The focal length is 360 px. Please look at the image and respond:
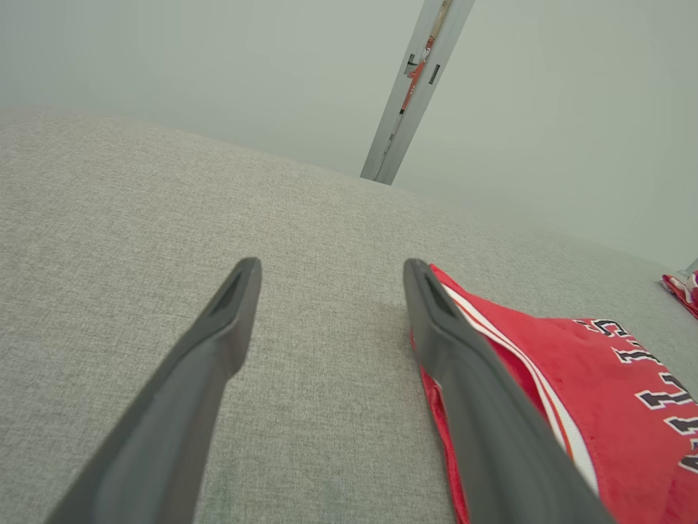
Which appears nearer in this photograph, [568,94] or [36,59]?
[36,59]

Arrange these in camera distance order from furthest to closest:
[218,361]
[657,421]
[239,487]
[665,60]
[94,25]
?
1. [665,60]
2. [94,25]
3. [657,421]
4. [239,487]
5. [218,361]

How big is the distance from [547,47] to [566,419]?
0.709 m

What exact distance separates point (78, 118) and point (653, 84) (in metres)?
1.004

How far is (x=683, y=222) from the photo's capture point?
94.2cm

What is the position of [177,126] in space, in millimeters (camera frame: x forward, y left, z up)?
(653, 332, 264)

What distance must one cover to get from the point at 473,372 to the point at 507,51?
76.2 cm

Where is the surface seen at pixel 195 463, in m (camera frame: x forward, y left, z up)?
(0.064, 0.028, -0.037)

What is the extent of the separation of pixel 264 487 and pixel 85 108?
0.448m

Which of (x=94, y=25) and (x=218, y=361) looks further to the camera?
(x=94, y=25)

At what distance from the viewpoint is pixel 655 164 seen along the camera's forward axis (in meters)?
0.829

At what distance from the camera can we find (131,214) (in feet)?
0.821

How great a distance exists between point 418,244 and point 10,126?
41.3 cm

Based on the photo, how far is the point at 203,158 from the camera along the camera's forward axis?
0.360 m

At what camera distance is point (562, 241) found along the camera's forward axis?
50.7cm

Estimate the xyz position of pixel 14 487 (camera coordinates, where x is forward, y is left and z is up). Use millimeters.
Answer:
(125, 132, -90)

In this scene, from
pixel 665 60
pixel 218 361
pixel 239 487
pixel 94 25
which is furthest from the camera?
pixel 665 60

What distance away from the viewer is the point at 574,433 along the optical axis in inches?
7.88

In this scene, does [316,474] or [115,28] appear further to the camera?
[115,28]

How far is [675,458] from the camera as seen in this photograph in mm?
195

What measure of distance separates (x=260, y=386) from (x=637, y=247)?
114.2 centimetres

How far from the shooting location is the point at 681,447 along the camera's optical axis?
0.200 meters

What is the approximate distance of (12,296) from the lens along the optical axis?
0.174 meters
